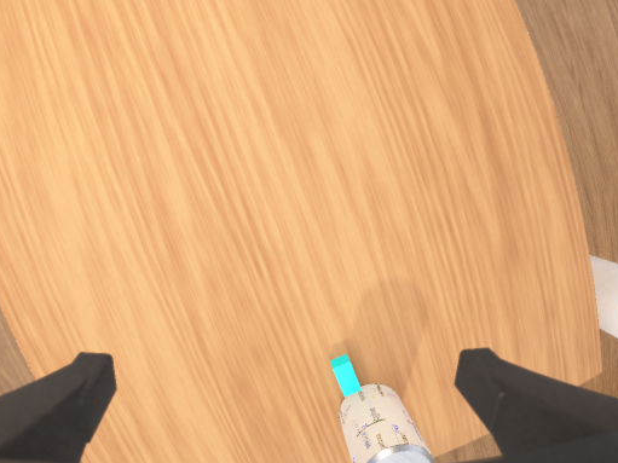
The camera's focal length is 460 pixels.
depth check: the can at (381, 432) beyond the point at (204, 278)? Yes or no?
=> no
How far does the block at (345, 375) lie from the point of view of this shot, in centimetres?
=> around 43.0 cm
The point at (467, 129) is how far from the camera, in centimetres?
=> around 43.0 cm
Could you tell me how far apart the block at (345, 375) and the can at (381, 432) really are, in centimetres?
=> around 7.9 cm
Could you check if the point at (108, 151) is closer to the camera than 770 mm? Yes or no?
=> yes
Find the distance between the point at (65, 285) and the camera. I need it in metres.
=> around 0.411 m
